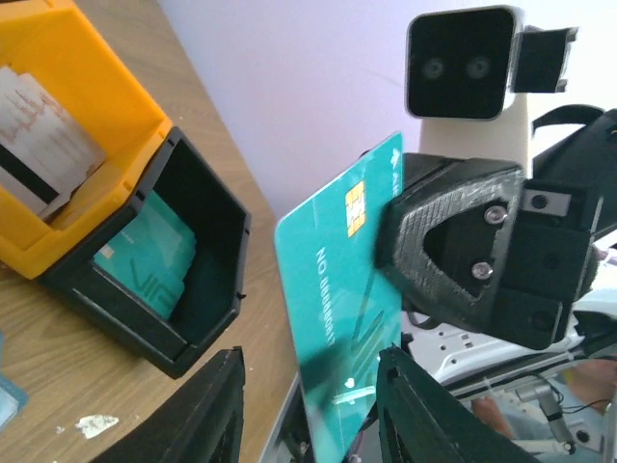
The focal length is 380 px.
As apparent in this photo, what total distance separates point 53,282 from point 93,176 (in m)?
0.110

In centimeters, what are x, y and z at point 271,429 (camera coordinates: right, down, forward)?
(-3.8, 20.9, 40.5)

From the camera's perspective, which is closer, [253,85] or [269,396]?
[269,396]

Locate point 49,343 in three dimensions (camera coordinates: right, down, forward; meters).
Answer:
(-0.162, 0.068, 0.236)

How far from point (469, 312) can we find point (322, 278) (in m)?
0.073

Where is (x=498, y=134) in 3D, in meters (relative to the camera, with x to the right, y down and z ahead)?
(0.079, -0.042, 0.155)

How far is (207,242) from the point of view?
39.8 cm

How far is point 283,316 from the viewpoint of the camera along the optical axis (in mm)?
562

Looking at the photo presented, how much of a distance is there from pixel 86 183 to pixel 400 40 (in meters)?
0.588

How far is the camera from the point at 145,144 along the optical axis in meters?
0.295

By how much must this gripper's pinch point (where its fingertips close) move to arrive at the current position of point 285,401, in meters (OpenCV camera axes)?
(-0.026, 0.167, 0.362)

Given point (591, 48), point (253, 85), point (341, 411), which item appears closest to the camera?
point (341, 411)

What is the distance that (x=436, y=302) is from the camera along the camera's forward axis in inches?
4.67

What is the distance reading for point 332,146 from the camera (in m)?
0.723

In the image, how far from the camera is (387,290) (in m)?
0.114

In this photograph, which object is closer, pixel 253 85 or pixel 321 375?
pixel 321 375

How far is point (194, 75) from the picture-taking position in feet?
2.217

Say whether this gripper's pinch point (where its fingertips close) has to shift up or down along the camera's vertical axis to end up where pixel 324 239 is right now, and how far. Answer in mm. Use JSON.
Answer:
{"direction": "up", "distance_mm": 33}

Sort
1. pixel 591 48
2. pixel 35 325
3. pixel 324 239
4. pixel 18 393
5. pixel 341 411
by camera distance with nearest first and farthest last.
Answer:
1. pixel 324 239
2. pixel 341 411
3. pixel 18 393
4. pixel 35 325
5. pixel 591 48

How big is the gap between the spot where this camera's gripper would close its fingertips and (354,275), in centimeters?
2.7

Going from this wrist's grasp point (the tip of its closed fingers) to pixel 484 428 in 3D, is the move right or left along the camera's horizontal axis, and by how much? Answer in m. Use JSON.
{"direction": "right", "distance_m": 0.026}

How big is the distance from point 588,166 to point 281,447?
15.04 inches

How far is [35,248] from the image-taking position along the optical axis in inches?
8.37

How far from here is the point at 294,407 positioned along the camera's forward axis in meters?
0.465

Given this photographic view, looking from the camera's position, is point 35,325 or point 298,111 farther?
point 298,111

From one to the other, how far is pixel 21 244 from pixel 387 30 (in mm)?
659

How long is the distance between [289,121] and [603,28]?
510mm
